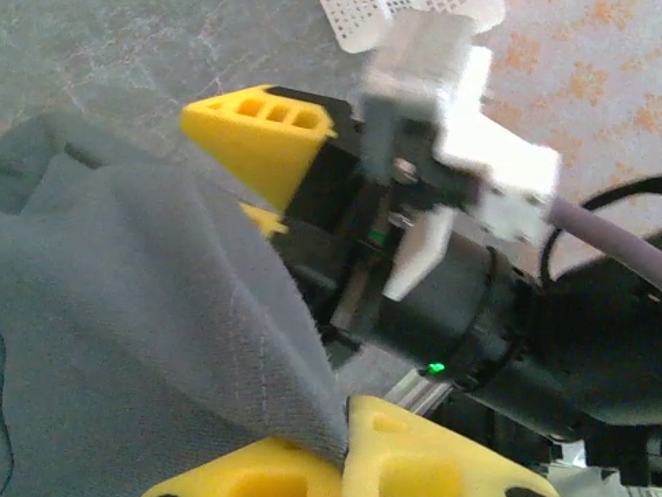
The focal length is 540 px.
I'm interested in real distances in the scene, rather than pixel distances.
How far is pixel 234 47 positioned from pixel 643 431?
1.555 ft

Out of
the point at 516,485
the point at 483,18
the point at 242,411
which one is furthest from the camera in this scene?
the point at 483,18

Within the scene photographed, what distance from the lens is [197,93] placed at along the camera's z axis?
0.492 metres

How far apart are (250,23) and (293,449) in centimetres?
54.6

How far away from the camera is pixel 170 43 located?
484mm

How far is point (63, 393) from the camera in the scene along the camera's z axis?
0.116 m

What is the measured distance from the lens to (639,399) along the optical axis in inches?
6.14

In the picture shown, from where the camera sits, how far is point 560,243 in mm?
779

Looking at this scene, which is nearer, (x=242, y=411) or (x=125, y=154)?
(x=242, y=411)

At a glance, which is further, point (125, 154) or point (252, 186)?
point (125, 154)

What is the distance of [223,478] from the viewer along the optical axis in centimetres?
7.0

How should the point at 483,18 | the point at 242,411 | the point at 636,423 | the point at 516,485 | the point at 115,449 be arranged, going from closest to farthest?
the point at 516,485, the point at 242,411, the point at 115,449, the point at 636,423, the point at 483,18

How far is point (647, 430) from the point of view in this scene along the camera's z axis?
21.0 centimetres

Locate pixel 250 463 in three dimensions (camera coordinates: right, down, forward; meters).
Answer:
(-0.011, 0.029, 0.073)

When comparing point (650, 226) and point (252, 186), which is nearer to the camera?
point (252, 186)

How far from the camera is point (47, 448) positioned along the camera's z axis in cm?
11.8

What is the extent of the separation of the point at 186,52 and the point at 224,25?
60mm

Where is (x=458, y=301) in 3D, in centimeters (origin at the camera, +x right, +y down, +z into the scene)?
(4.6, 1.9, 19.4)

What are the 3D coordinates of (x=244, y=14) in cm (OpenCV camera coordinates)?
(-8.9, -24.1, 54.5)

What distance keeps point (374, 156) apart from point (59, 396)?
94 millimetres

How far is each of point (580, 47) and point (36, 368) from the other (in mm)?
720

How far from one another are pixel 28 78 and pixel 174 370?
0.394m

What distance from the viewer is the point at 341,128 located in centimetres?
21.2
